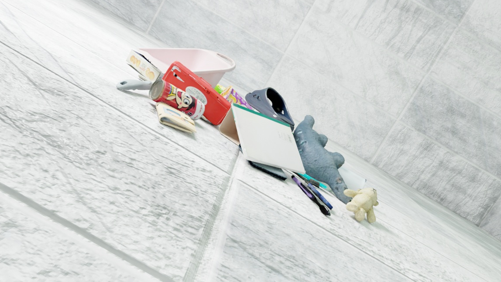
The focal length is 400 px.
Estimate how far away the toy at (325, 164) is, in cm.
116.5
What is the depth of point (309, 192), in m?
0.900
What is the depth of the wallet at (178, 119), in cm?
86.4
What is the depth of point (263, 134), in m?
0.955
